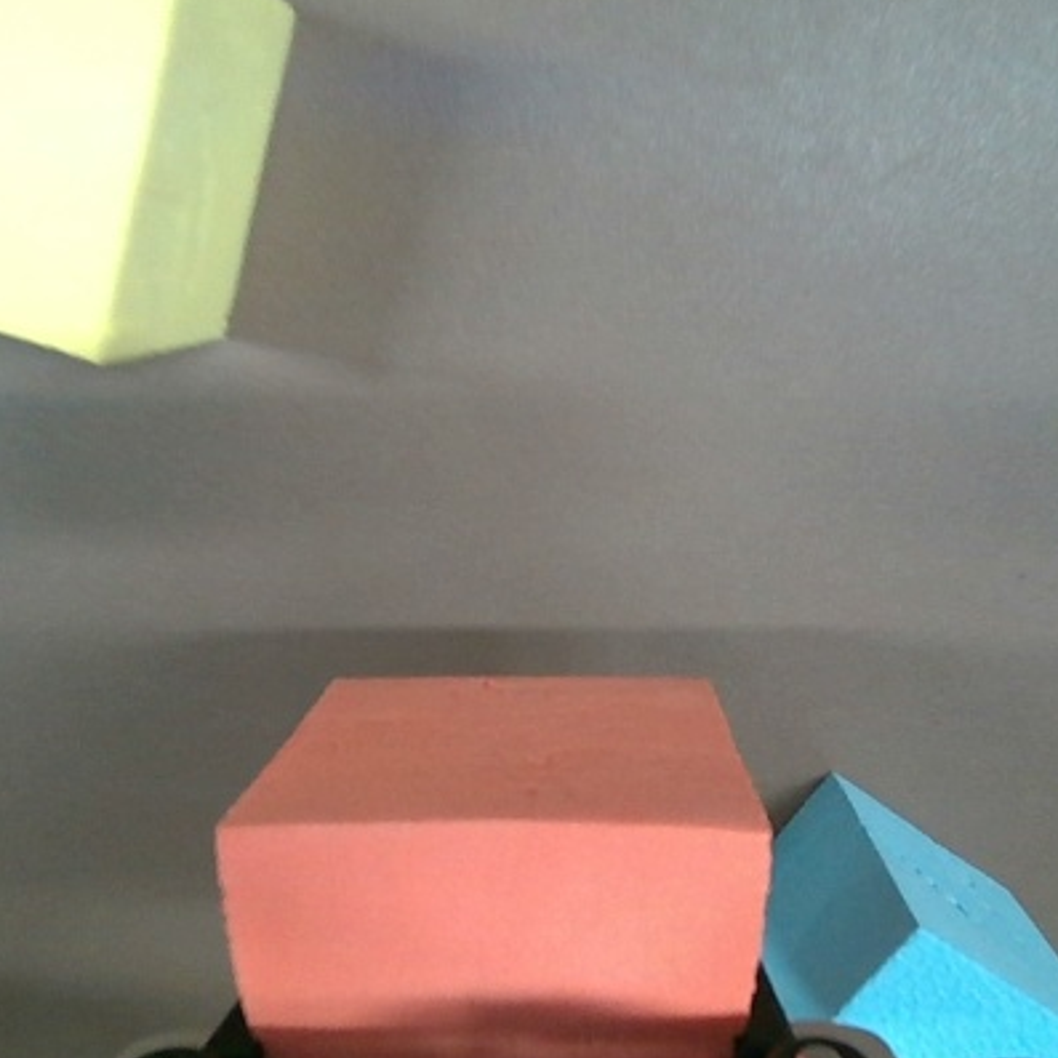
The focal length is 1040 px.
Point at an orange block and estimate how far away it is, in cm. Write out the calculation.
Position in the image: (494, 886)
Edges: (233, 948), (758, 948)
Size in the image = 758 - 233 = 525 px
Physical size ≈ 5.8 cm
Distance = focal length × physical size / size in the image = 1040 × 5.8 / 525 = 11.5 cm
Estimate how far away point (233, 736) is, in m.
0.233
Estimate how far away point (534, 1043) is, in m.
0.114
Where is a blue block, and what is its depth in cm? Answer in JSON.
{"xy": [891, 939], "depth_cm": 18.6}
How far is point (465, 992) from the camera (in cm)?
11.3
